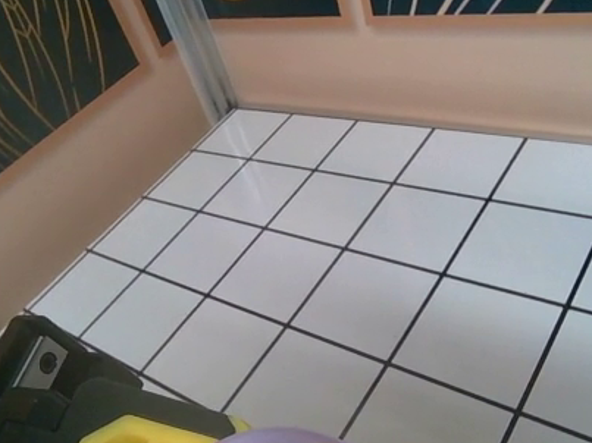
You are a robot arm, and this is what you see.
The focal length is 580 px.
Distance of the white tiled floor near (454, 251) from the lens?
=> 51.8 centimeters
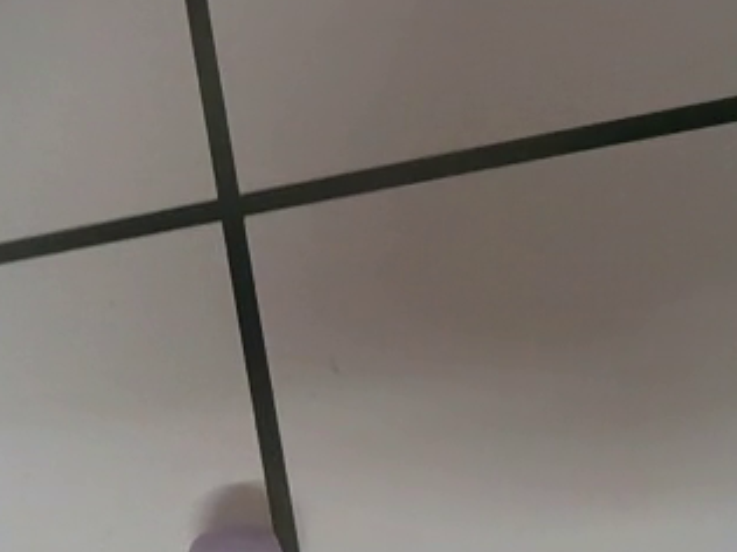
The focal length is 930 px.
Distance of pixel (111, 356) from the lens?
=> 16.2 centimeters
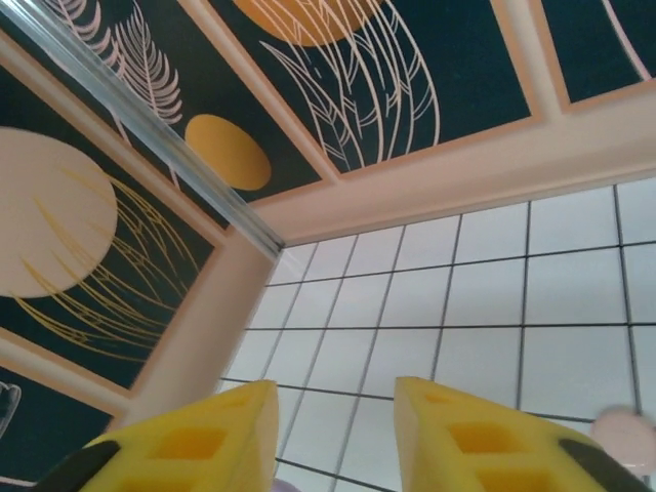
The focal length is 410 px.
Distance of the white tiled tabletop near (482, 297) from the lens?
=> 51.8 centimeters
